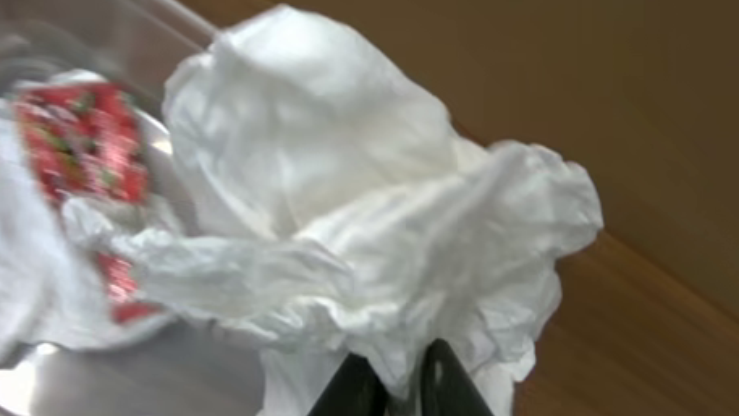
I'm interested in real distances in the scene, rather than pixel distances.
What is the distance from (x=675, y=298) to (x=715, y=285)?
3.0 centimetres

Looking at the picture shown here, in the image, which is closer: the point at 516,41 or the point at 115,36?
the point at 115,36

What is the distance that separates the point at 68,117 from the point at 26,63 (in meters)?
0.043

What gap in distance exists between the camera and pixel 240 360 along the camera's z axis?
289 mm

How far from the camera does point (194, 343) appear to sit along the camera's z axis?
0.940ft

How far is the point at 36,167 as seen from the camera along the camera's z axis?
0.277 meters

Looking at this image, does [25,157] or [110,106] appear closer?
[25,157]

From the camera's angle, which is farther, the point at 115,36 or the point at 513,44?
the point at 513,44

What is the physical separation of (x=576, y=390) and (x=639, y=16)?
0.234 meters

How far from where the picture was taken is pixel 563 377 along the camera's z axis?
0.341 metres

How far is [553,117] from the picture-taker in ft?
1.107

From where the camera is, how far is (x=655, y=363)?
364 millimetres

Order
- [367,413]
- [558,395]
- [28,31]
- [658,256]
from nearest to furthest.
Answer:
[367,413]
[28,31]
[558,395]
[658,256]

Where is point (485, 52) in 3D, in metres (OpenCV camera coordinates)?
(0.075, -0.100, 0.328)

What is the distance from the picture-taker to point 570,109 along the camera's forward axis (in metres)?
0.327

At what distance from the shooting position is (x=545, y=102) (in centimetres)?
33.4

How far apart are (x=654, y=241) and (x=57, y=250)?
37.8cm

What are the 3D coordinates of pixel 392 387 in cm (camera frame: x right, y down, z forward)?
(0.4, 2.9, 8.5)

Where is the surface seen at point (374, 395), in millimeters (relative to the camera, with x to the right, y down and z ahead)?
(1, 27, 77)

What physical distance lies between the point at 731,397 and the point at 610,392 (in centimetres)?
10.7

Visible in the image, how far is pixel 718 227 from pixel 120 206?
364 millimetres

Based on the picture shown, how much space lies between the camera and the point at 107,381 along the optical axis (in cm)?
26.9

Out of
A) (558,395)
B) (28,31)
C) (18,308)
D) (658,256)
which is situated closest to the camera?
(18,308)
